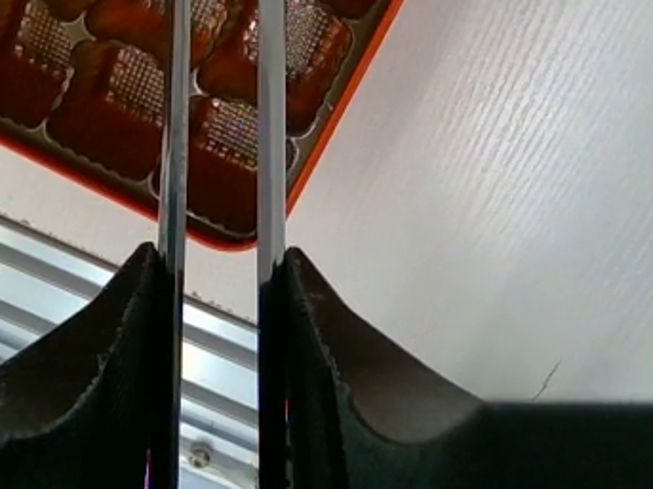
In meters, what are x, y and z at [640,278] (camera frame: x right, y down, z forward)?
(0.125, 0.013, 0.319)

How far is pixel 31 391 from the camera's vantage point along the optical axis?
0.074 meters

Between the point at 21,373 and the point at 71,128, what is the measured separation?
7.85 inches

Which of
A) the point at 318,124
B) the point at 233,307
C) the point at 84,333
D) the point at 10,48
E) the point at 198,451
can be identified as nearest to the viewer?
the point at 84,333

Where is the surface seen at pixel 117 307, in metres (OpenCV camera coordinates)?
(-0.030, 0.009, 0.104)

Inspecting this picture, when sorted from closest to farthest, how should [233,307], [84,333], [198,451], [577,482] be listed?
[577,482]
[84,333]
[233,307]
[198,451]

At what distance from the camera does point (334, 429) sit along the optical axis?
2.51 inches

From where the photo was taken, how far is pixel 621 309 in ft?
1.068

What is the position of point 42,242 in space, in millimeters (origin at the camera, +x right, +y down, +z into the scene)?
(-131, 0, 333)

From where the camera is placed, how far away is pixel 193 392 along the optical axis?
14.18 inches

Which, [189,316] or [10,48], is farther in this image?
[189,316]

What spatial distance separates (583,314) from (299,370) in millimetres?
256

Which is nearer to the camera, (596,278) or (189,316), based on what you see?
(596,278)

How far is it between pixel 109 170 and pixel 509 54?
15.4 centimetres

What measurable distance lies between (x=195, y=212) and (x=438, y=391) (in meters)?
0.197

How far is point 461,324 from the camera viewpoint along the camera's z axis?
1.096ft

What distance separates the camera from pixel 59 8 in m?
0.265

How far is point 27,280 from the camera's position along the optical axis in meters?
0.341

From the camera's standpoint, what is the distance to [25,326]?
35.1cm

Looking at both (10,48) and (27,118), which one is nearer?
(27,118)

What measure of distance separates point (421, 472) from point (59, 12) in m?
0.262

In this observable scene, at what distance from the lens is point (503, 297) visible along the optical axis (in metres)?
0.327

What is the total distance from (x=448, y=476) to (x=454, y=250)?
27.9 centimetres
